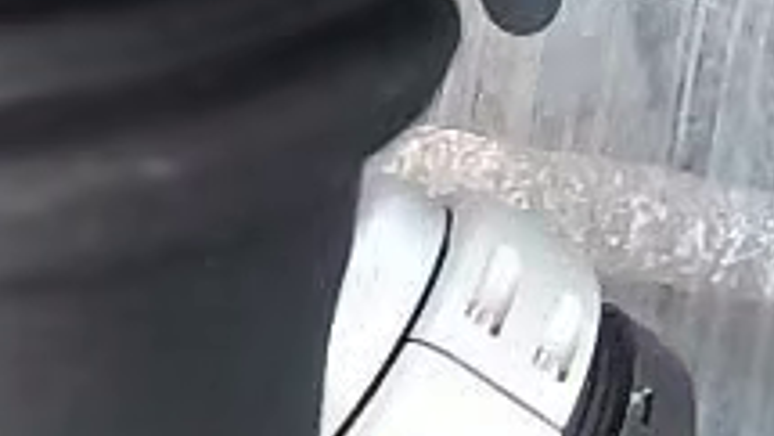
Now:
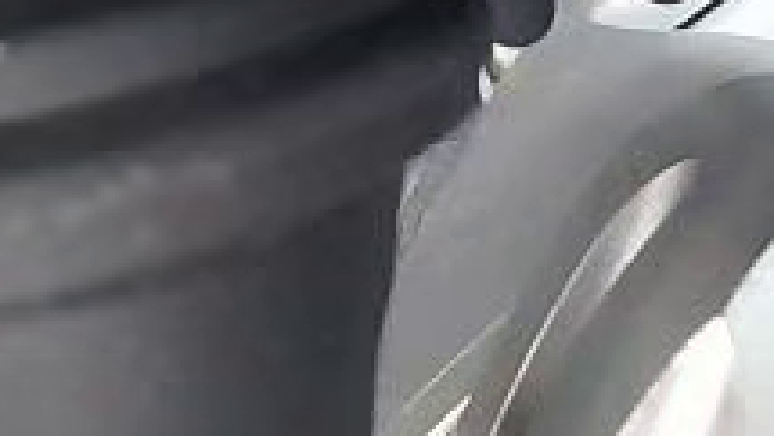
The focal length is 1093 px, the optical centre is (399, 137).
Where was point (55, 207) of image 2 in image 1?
moved
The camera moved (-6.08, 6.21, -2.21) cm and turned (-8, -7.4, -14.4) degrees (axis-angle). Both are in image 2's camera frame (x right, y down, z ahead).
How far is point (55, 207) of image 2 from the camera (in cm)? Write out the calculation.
In image 1: it moved, so can't triangulate
Depth ≈ 5.0 cm
